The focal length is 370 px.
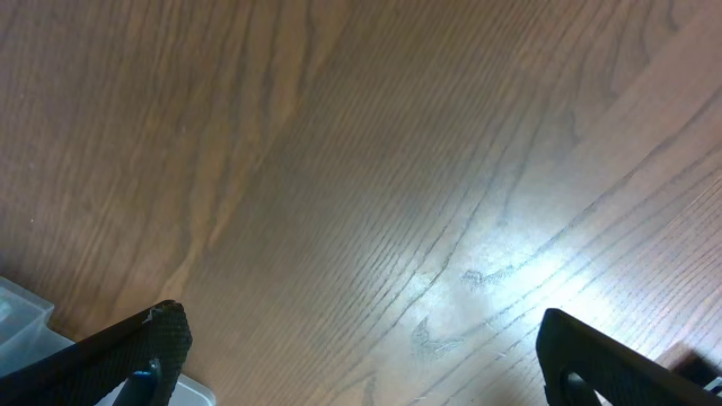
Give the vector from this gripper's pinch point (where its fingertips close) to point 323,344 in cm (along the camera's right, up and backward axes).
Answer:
(-3.0, -9.1, -22.6)

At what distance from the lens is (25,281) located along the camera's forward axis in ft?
1.05

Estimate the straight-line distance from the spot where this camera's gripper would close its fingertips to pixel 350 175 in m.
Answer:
0.19

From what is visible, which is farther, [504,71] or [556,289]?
[556,289]

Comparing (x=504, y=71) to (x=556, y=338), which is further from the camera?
(x=504, y=71)

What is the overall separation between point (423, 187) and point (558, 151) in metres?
0.10

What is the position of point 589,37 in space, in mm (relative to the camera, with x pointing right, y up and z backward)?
(151, 107, -236)

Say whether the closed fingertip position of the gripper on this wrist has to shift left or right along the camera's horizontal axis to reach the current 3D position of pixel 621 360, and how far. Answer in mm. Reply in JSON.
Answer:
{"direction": "right", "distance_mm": 48}

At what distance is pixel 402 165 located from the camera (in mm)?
268

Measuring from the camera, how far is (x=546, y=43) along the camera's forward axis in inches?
9.39

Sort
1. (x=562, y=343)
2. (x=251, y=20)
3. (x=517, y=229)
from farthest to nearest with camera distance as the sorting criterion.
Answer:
(x=517, y=229)
(x=251, y=20)
(x=562, y=343)

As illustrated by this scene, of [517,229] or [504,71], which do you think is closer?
[504,71]

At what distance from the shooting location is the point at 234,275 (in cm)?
30.5

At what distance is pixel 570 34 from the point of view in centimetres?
23.6

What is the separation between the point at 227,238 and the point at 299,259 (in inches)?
2.38

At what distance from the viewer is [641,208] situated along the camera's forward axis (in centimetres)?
26.9

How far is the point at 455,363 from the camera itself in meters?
0.32

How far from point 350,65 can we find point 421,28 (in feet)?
0.17

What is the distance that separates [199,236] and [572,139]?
0.29 meters

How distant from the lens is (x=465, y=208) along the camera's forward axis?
0.28 m

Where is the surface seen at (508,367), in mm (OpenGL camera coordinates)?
(131, -145, -318)

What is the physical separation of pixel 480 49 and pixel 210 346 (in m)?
0.33

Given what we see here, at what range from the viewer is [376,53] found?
245mm

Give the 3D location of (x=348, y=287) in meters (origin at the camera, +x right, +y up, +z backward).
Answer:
(-0.008, -0.070, -0.302)

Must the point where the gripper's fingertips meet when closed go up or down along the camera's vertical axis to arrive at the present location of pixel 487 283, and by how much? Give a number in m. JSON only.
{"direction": "down", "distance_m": 0.031}

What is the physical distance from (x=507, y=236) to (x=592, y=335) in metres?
0.22

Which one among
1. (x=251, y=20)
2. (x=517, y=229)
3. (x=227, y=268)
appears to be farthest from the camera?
(x=227, y=268)
